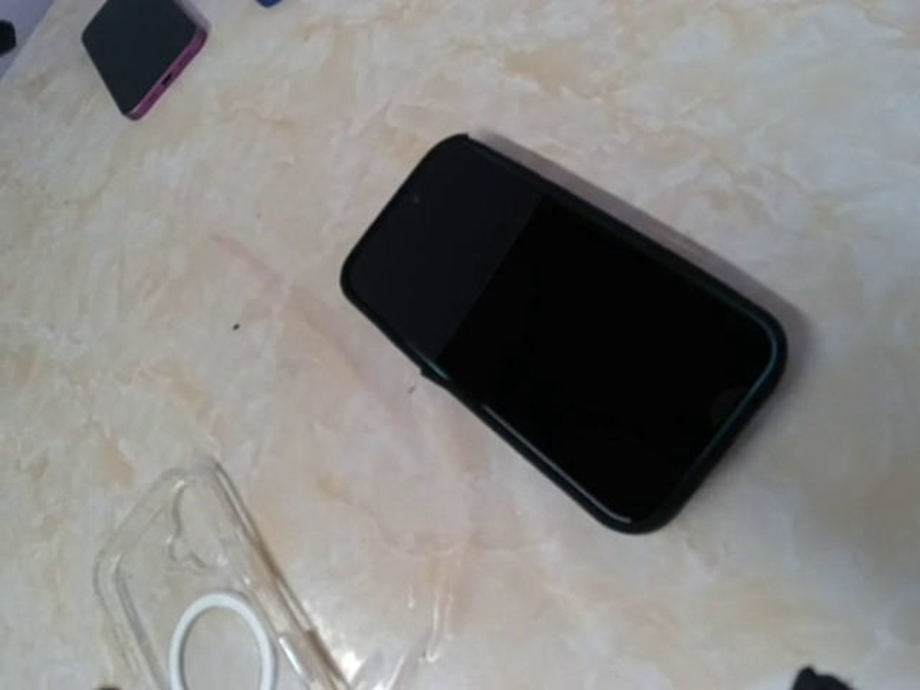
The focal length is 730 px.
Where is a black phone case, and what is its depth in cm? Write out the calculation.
Pixel: (650, 247)
Opposite edges: (484, 421), (632, 229)
Size in the image = sqrt((632 - 484)^2 + (421 - 229)^2) = 242 px
True size: about 7.5 cm
Depth = focal length * true size / size in the image = 730 * 7.5 / 242 = 22.6 cm
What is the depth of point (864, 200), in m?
0.200
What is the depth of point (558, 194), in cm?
23.9
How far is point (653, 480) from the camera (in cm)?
19.6
